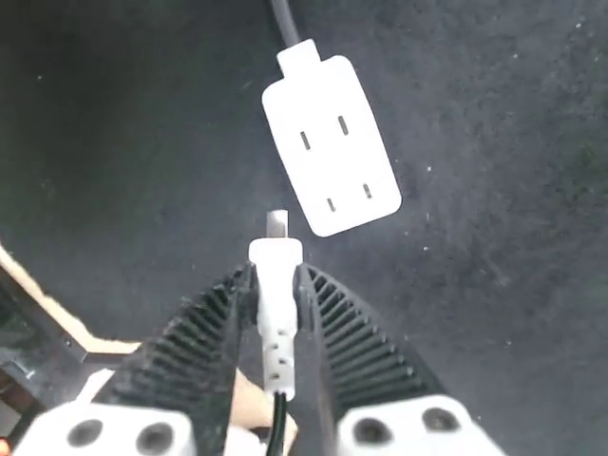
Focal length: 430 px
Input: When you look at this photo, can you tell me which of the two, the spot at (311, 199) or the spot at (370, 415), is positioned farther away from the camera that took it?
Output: The spot at (311, 199)
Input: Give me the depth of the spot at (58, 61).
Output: 5.4 in
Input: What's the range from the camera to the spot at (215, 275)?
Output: 6.8 in
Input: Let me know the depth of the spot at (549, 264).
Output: 6.5 in
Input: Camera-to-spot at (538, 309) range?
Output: 6.9 in
